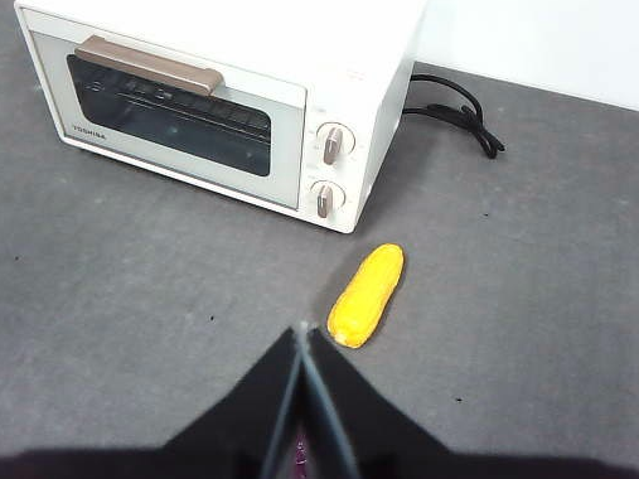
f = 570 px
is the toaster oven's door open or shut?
shut
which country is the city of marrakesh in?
morocco
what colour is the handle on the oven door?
brown
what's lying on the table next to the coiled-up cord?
the toaster oven
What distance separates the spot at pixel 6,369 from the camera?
50.6 centimeters
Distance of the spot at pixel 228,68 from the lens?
49.9 centimeters
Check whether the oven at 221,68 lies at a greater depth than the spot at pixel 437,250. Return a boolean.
False
